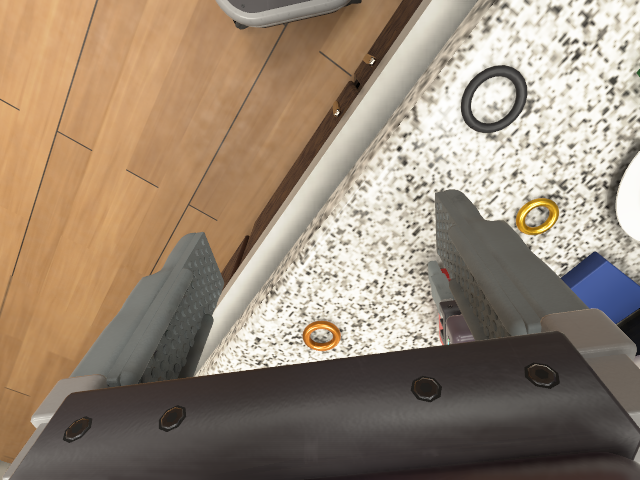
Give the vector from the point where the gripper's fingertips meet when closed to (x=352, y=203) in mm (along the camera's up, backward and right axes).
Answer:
(43, -268, 37)

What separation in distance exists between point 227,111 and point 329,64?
15.40 inches

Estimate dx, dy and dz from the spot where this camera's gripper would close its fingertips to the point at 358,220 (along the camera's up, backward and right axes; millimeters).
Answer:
(24, -277, 45)

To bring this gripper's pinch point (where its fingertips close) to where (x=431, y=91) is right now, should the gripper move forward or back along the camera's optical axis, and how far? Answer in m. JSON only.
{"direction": "forward", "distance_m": 0.210}

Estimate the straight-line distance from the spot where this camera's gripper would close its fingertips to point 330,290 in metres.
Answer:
0.34

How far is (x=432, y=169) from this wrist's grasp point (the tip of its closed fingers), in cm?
28.5

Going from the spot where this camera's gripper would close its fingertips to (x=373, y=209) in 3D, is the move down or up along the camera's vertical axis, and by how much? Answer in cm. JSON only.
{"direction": "up", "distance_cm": 3.6}

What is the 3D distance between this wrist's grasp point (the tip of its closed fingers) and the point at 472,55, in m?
0.30

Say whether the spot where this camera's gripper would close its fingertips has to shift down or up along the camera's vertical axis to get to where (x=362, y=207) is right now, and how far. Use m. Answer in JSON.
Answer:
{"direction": "up", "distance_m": 0.038}

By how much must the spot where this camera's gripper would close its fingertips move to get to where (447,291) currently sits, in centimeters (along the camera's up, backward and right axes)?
(-5.5, -23.0, 13.5)

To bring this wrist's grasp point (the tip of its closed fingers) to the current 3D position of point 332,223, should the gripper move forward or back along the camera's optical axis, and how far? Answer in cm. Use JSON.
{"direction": "forward", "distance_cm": 28.2}

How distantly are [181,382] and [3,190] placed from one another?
1860 millimetres

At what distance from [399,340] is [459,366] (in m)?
0.49

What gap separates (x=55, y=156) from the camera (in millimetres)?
1367

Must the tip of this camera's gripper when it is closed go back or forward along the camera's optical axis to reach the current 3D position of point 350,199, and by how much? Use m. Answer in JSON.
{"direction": "forward", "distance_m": 0.267}

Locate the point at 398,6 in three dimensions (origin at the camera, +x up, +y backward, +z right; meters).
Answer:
(0.693, -1.068, 0.233)

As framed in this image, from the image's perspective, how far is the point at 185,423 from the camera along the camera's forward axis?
0.06m

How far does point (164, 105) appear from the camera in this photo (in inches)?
50.07

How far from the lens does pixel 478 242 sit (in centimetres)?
10.7

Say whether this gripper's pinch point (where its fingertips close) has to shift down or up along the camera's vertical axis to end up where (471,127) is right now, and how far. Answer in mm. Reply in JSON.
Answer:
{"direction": "up", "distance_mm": 116}
